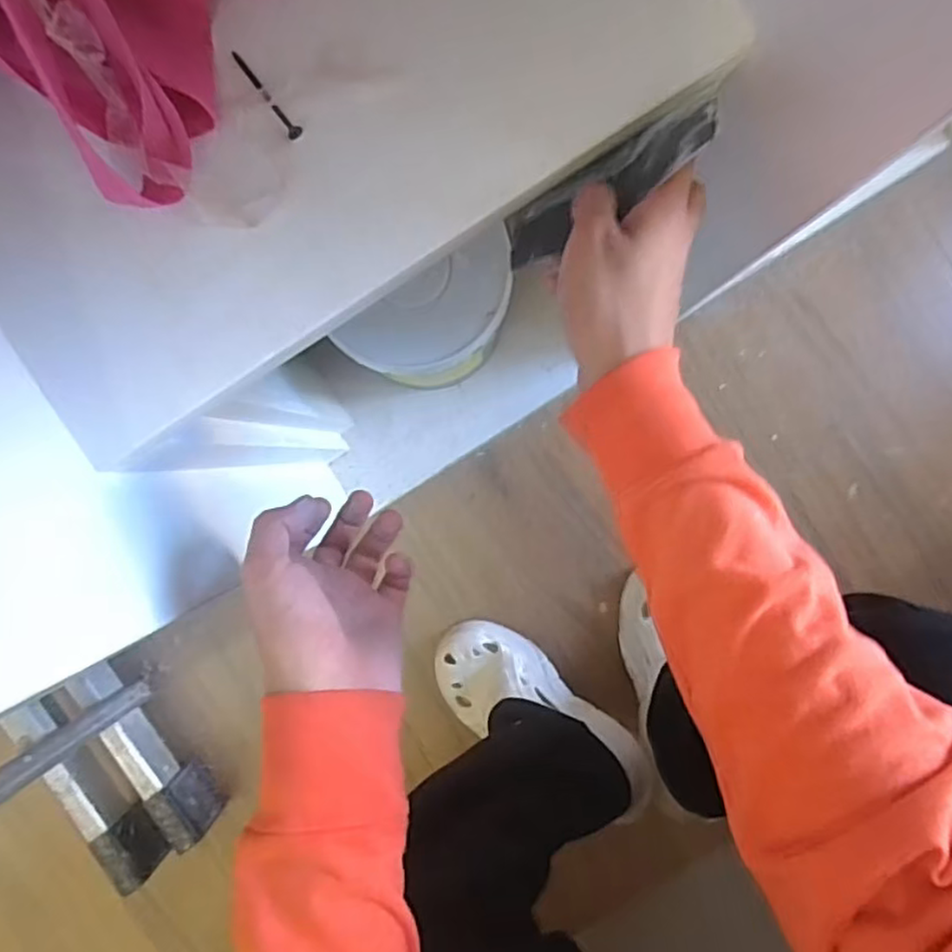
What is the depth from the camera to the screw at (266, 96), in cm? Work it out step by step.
Edges: (231, 54), (301, 136)
Real size across the line of sight: about 4.9 cm
Size in the image = sqrt((301 - 231)^2 + (136 - 54)^2) = 108 px
Focal length: about 680 px
Distance from the camera = focal length * real size / size in the image = 680 * 4.9 / 108 = 30.9 cm
